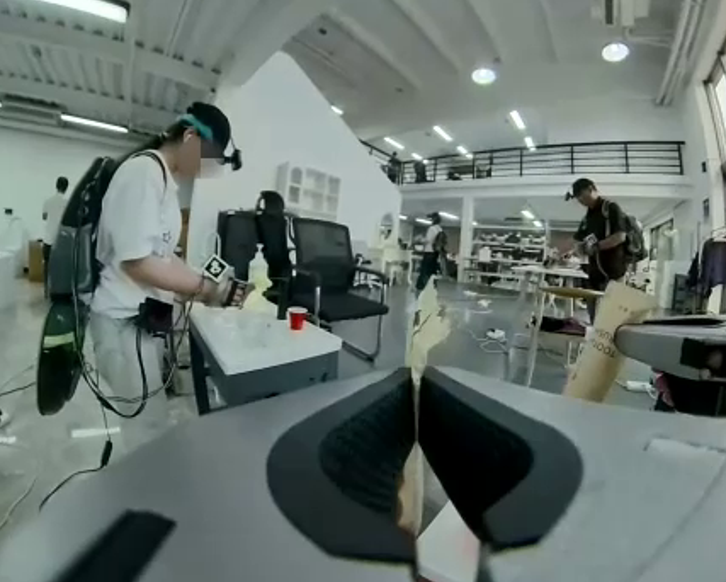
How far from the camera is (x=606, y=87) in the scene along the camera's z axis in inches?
111.59

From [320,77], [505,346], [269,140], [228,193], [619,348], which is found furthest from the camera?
[320,77]

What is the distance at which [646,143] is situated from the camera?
259.5 centimetres

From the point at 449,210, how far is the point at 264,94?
484.8 cm

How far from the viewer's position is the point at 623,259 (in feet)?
4.499

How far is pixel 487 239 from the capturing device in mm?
5481

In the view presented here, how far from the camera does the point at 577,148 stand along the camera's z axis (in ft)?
12.419

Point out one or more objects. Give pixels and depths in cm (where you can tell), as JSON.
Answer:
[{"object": "mezzanine railing", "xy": [555, 157], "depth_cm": 427.8}, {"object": "toothbrush box", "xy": [424, 336]}]

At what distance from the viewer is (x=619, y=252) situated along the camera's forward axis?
54.06 inches

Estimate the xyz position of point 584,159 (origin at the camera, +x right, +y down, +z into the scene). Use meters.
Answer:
(4.615, -2.642, 3.683)

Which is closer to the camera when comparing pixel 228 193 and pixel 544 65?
pixel 228 193

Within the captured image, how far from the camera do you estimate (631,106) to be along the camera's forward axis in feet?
8.729

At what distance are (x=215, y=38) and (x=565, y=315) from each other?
3.758 m

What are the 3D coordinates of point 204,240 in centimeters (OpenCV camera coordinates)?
(-161.5, -44.4, 247.3)

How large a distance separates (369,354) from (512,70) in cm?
694.6

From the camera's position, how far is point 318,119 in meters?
3.521

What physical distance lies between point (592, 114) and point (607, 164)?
130.6 cm

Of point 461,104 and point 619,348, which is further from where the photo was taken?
point 461,104
